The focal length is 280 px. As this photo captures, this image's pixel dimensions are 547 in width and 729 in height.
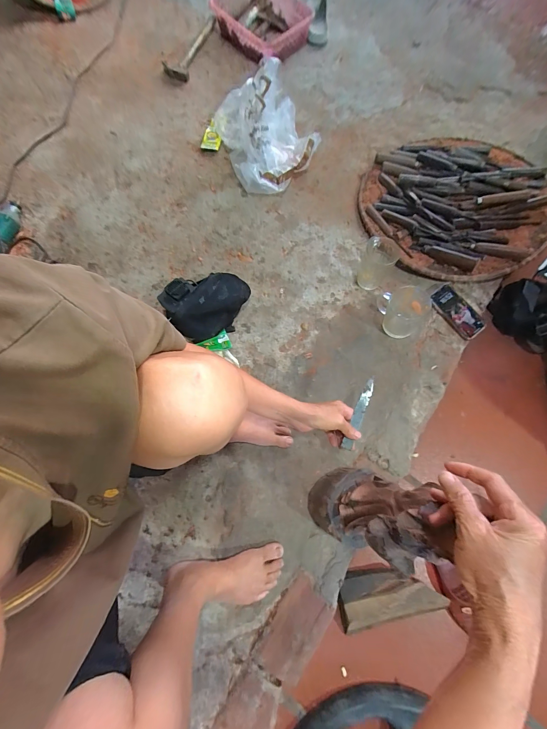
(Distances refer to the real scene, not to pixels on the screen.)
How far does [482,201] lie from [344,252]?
1.177 feet

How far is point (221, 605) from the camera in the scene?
541mm

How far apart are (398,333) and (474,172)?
1.690 ft

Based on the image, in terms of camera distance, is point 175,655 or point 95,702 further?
point 175,655

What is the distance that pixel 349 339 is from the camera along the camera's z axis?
2.291ft

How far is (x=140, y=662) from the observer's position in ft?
0.92

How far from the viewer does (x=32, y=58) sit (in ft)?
2.59

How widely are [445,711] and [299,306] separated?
0.66m

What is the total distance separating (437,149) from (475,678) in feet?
3.57

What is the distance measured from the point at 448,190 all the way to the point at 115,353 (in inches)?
37.00

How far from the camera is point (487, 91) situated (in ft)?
3.06

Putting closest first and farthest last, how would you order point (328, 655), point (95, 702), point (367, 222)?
1. point (95, 702)
2. point (328, 655)
3. point (367, 222)

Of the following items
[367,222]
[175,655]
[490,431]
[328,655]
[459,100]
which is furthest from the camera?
[459,100]

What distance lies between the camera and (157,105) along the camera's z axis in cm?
79.1

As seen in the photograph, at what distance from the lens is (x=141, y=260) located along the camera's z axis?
2.407 feet

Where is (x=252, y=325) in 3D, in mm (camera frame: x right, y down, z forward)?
(-54, -99, 709)

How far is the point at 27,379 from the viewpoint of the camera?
15.7 cm

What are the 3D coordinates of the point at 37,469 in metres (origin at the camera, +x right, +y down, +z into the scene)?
(-0.145, 0.064, 0.173)

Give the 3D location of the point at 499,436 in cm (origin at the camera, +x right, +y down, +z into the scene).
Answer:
(56.6, 18.0, 70.5)

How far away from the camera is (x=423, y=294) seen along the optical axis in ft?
2.08

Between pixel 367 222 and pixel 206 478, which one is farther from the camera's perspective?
pixel 367 222

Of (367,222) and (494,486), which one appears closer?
(494,486)

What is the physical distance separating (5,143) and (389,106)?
1.12 meters
